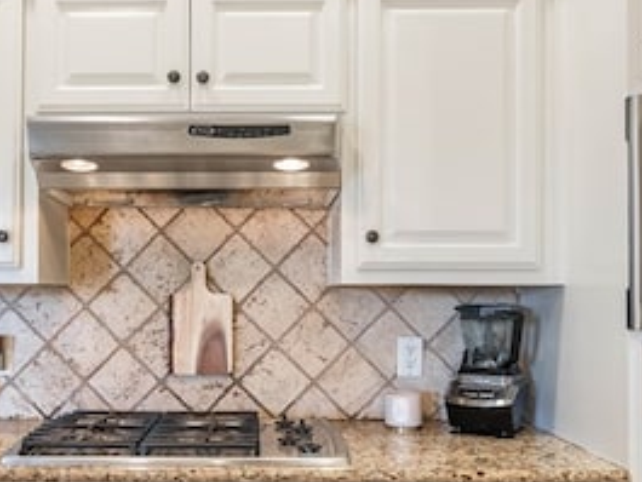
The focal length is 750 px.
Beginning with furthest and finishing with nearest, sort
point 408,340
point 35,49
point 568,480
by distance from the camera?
point 408,340, point 35,49, point 568,480

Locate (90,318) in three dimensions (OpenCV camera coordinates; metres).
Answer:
(-0.70, 0.23, 2.19)

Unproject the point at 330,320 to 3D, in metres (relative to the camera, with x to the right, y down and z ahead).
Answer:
(0.02, 0.24, 2.26)

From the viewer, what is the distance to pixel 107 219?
222 cm

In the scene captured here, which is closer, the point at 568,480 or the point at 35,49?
the point at 568,480

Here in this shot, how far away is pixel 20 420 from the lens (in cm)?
211

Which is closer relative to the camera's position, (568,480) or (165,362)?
(568,480)

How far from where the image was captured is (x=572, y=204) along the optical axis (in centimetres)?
196

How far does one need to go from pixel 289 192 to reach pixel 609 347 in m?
0.92

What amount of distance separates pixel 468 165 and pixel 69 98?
1.04 metres

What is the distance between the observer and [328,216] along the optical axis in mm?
2281

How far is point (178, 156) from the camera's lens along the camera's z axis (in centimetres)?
182

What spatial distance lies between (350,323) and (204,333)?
44cm

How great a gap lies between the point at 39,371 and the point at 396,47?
1361 mm

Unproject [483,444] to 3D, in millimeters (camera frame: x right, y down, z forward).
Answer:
(396, 512, 1908)

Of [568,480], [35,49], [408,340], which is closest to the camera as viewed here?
[568,480]

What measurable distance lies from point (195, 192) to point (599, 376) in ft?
3.81

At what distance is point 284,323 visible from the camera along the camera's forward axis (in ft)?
7.37

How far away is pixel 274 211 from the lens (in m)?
2.26

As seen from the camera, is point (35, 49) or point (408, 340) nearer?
point (35, 49)

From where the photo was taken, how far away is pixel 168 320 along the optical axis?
2216 mm

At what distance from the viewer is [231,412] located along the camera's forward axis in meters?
2.19

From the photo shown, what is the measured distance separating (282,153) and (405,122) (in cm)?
36
